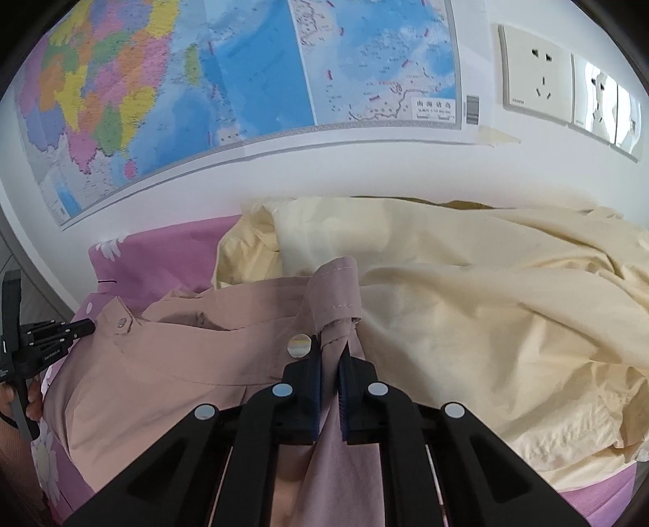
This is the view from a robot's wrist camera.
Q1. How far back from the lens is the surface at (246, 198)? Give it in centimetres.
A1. about 27 centimetres

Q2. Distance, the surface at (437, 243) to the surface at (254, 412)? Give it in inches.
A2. about 6 inches

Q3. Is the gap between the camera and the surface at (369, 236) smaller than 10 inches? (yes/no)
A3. yes

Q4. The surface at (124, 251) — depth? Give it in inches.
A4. about 14 inches

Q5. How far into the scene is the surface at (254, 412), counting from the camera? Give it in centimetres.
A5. about 7 centimetres

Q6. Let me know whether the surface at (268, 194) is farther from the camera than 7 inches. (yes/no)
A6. yes

